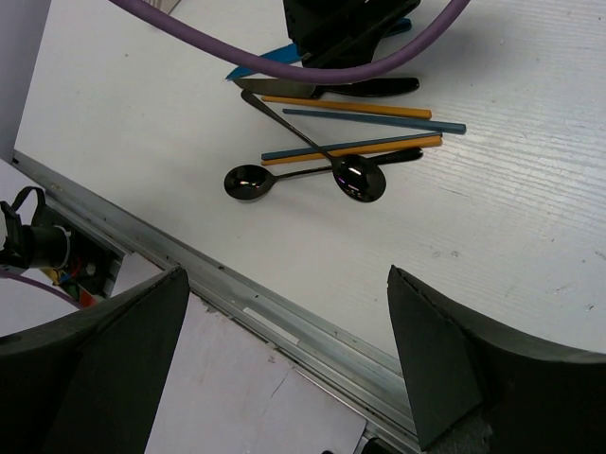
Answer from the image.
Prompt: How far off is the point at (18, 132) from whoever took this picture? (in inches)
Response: About 27in.

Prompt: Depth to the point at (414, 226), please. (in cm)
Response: About 33cm.

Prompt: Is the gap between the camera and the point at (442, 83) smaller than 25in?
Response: Yep.

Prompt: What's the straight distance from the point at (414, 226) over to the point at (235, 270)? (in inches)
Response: About 8in.

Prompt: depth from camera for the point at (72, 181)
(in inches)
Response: About 23in.

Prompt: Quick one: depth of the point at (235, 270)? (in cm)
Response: About 42cm.

